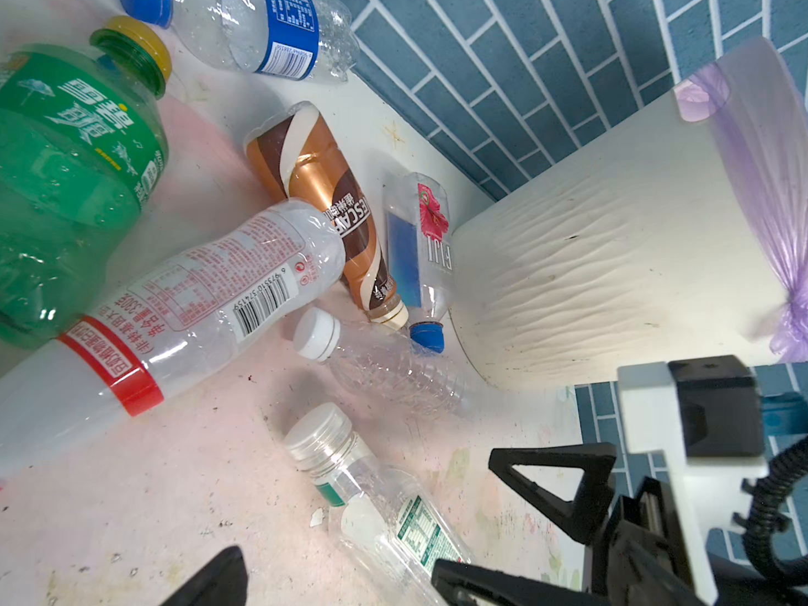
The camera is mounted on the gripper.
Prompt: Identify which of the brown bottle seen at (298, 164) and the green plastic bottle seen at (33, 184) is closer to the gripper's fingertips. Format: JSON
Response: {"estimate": "green plastic bottle"}

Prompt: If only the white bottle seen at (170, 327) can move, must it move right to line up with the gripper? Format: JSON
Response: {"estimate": true}

